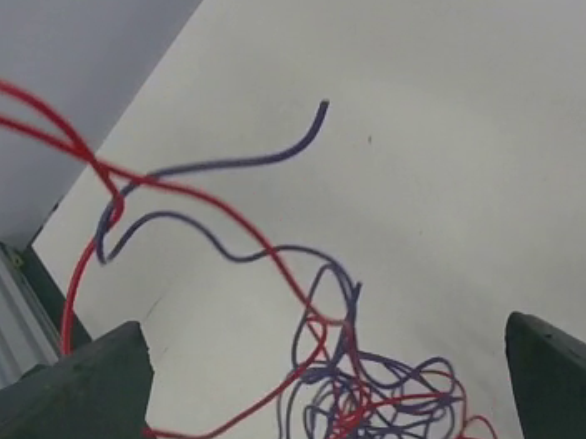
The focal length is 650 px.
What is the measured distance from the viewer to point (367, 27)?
513 millimetres

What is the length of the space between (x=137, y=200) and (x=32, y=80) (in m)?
0.19

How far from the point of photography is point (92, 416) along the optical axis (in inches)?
4.46

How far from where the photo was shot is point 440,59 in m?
0.46

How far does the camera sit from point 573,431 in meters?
0.10

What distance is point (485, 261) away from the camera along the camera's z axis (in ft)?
1.24

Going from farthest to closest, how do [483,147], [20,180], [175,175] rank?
[20,180], [175,175], [483,147]

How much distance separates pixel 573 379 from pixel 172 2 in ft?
2.29

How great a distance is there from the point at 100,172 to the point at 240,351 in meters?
0.27

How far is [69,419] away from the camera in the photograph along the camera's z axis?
0.341 feet

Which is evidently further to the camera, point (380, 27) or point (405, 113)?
point (380, 27)

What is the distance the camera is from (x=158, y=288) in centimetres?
54.0

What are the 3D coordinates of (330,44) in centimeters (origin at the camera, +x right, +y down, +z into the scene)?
(3.1, -14.1, 53.0)

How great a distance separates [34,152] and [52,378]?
2.167 feet

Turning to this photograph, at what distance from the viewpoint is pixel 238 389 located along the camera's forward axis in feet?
1.48

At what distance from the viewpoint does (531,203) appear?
37.4 cm

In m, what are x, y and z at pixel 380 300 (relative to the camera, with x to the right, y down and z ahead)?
(0.056, 0.052, 0.411)

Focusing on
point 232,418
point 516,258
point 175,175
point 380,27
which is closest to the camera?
point 516,258

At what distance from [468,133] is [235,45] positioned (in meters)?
0.27

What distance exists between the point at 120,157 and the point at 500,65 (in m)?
0.38

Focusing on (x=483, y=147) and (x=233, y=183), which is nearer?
(x=483, y=147)

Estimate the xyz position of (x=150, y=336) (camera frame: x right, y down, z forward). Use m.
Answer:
(-0.113, 0.094, 0.524)

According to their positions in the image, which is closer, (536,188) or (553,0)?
(536,188)
